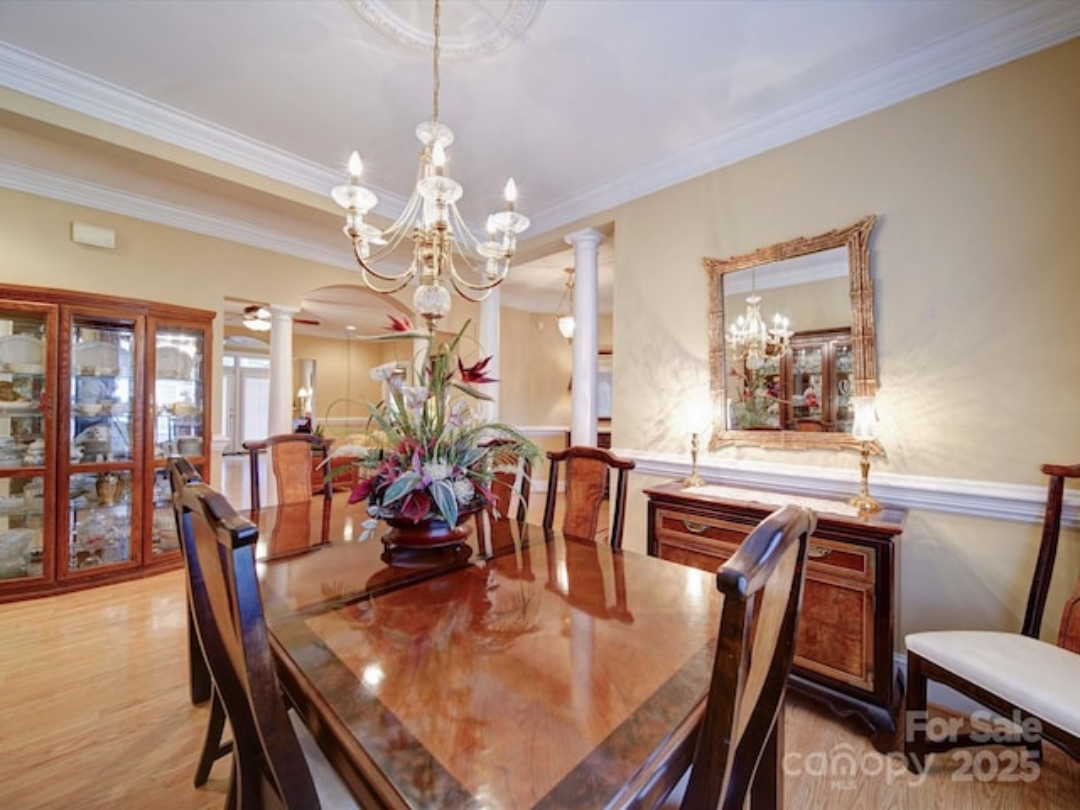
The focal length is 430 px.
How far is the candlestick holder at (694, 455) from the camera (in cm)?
234.6
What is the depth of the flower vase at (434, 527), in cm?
133.0
